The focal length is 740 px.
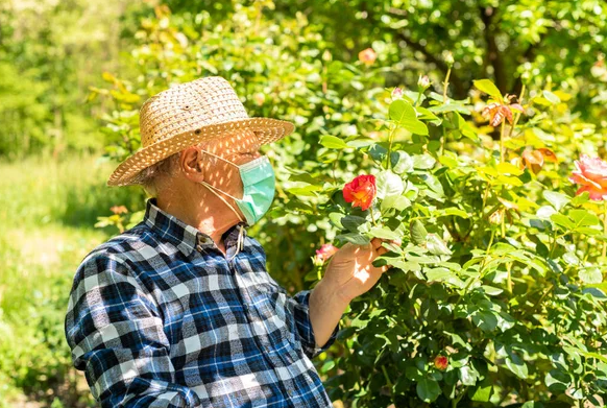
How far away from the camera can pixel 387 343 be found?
210 centimetres

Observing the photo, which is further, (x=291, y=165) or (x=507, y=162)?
(x=291, y=165)

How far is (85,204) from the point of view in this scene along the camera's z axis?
9.21m

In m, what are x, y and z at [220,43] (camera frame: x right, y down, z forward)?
(-0.39, -0.75, 3.46)

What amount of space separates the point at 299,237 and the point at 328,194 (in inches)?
48.7

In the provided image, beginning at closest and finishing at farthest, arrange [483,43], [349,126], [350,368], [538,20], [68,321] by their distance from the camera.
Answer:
[68,321] < [350,368] < [349,126] < [538,20] < [483,43]

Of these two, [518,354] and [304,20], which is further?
[304,20]

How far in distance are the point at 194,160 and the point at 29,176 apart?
921 cm

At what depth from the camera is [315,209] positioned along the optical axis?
2279mm

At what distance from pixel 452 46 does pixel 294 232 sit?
413 centimetres

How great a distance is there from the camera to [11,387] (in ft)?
13.4

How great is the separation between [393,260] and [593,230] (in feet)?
1.76

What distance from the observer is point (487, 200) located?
2.19m

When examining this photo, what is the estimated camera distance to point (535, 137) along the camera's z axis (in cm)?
229

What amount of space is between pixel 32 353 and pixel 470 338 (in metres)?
2.94

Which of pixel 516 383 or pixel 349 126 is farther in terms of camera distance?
pixel 349 126

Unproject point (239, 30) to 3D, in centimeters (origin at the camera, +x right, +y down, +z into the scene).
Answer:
(-34, -92, 391)

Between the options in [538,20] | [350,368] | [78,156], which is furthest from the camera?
[78,156]

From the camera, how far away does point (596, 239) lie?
2331 millimetres

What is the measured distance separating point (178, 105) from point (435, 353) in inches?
39.4

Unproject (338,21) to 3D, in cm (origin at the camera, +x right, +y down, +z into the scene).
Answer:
(35, -184, 742)

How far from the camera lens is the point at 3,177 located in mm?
10512

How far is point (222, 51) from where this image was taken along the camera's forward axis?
350 centimetres
